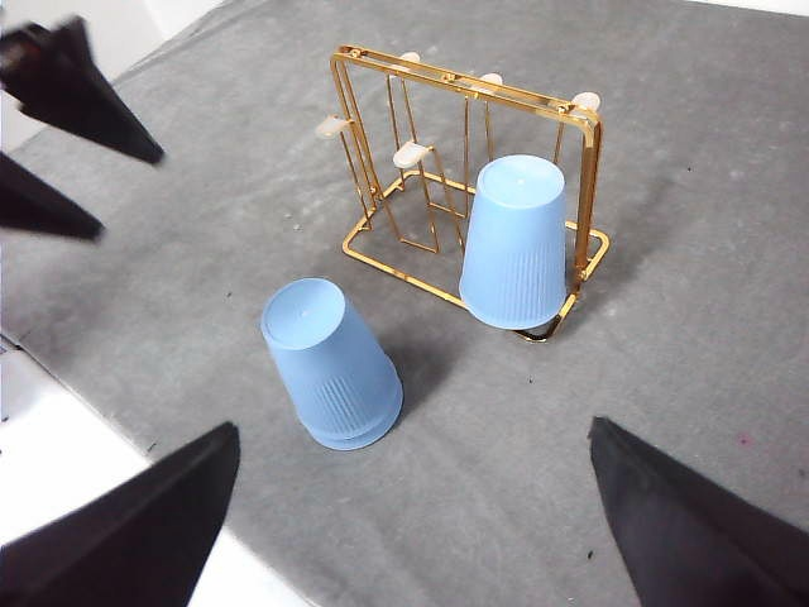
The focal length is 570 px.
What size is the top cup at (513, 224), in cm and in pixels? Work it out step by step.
True span ≈ 12.7 cm
Opposite edges: (513, 156), (513, 329)
Span in pixels = 329 − 156 = 173 px
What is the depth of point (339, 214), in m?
0.599
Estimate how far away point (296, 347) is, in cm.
35.4
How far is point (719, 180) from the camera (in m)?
0.531
